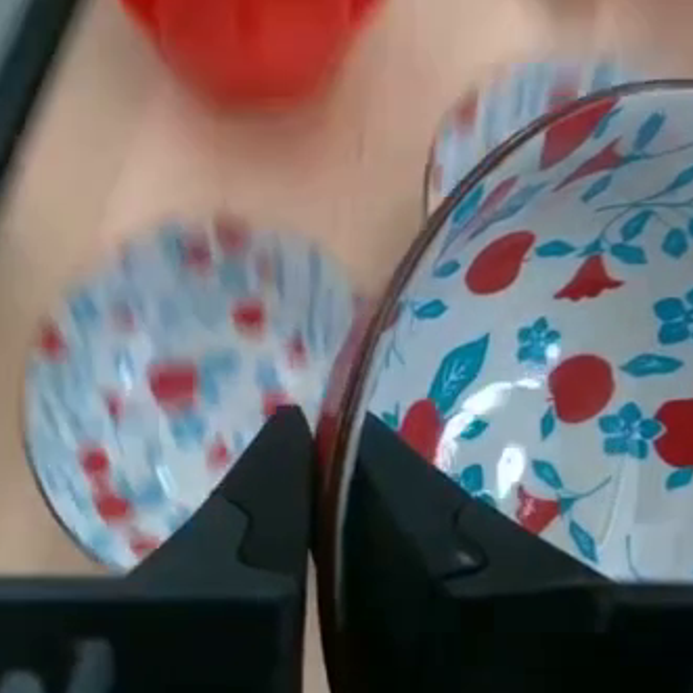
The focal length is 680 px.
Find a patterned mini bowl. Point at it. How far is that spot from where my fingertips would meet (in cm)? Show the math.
Where the fingertips would meet: pixel (321, 455), depth ≈ 10.9 cm
Patterned mini bowl: pixel (191, 340), depth ≈ 26.4 cm
Ahead = object depth - fingertip depth = 26.4 - 10.9 = 15.5 cm
Right of the fingertips ≈ -3.5 cm
Down from the fingertips ≈ -1.8 cm
Distance = sqrt(ahead^2 + right^2 + down^2) = sqrt(15.5^2 + (-3.5)^2 + (-1.8)^2) = 16.0 cm
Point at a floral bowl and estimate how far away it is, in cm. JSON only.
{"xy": [643, 350], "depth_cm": 15.3}
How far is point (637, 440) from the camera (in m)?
0.154
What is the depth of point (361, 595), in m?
0.078
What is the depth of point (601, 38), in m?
0.315
